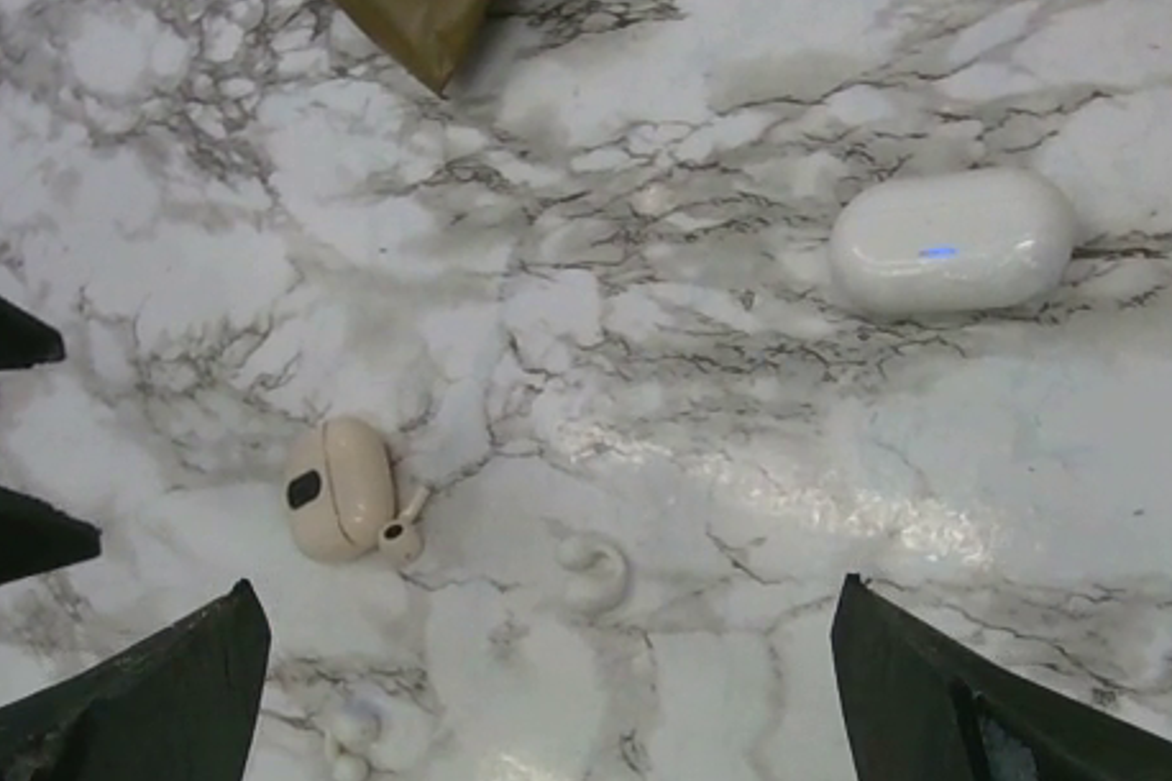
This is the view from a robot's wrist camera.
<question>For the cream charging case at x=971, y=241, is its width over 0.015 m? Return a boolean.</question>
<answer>True</answer>
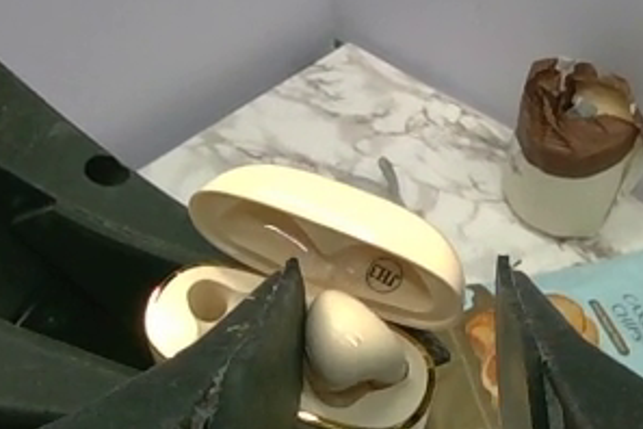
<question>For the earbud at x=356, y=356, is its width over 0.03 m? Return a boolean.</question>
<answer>False</answer>
